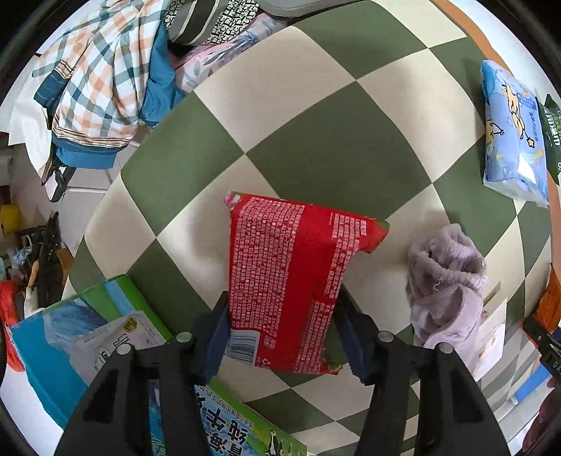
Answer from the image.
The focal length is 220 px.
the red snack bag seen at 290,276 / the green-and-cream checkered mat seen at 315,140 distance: 68 millimetres.
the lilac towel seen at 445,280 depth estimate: 78 millimetres.
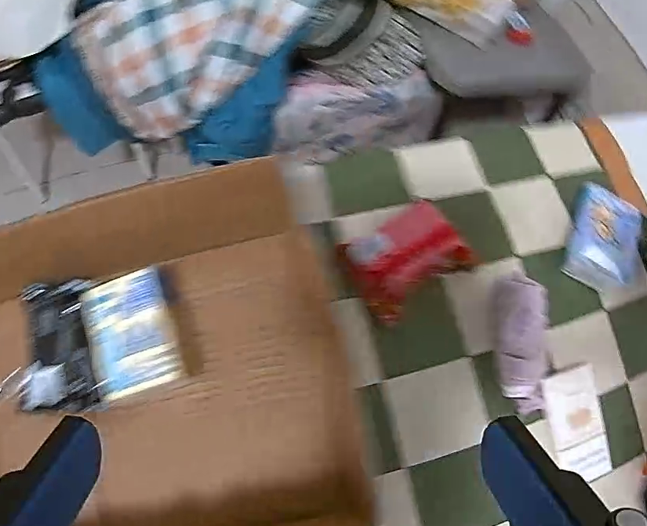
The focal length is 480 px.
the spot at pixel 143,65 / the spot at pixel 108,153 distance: 569 millimetres.
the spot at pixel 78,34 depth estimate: 742 millimetres.
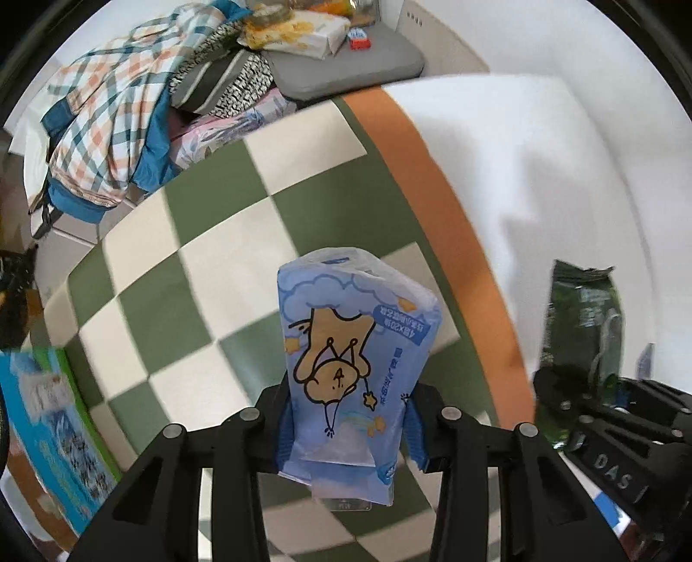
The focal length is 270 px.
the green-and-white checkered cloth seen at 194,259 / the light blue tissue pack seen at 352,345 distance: 144 millimetres.
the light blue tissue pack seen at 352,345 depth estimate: 84 millimetres.
